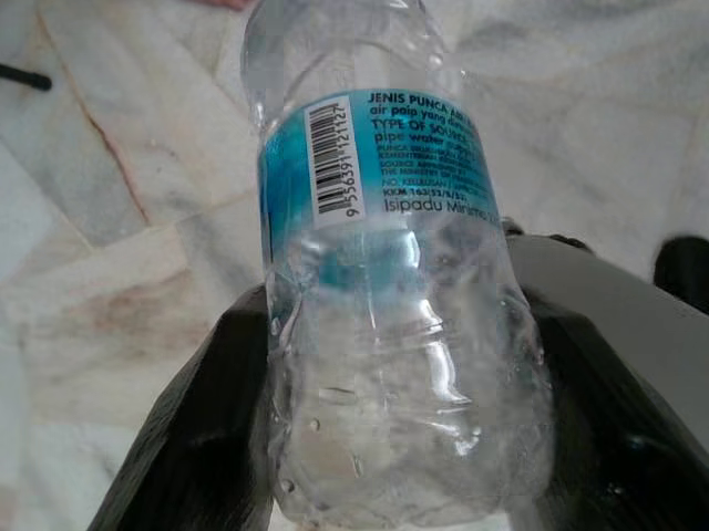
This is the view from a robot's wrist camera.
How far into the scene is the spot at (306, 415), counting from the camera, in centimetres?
6.8 centimetres

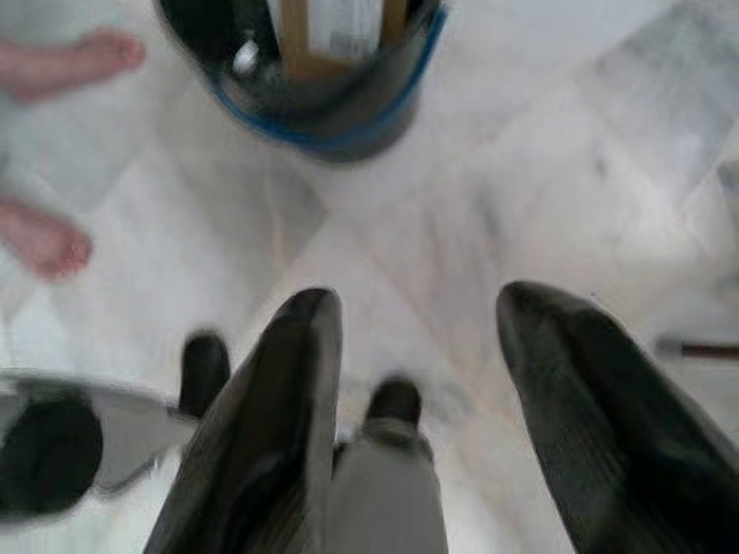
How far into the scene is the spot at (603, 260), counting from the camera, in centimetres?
66.5 centimetres

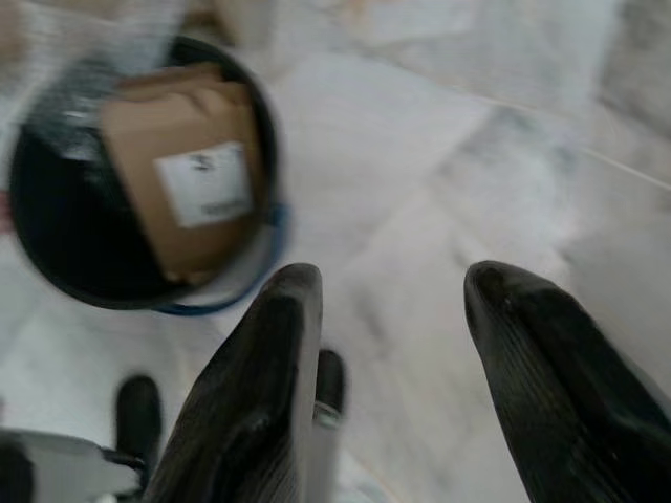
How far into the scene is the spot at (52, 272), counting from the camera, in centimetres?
41.9 centimetres

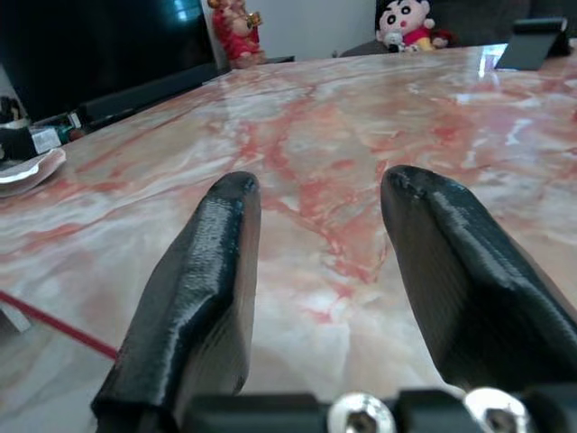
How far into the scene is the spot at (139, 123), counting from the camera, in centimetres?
68.4 centimetres

